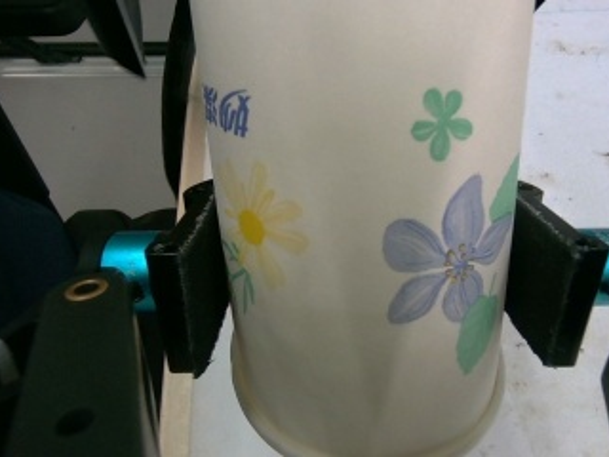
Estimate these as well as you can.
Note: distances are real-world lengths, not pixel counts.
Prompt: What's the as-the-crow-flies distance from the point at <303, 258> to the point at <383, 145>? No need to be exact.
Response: 2 cm.

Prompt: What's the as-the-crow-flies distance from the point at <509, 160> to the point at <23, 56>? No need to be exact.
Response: 164 cm.

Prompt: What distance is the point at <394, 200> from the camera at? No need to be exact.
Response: 7 cm.

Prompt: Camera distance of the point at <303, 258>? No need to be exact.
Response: 7 cm.

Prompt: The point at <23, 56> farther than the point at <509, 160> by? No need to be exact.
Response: 126 cm.

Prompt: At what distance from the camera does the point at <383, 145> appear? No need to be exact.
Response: 6 cm.

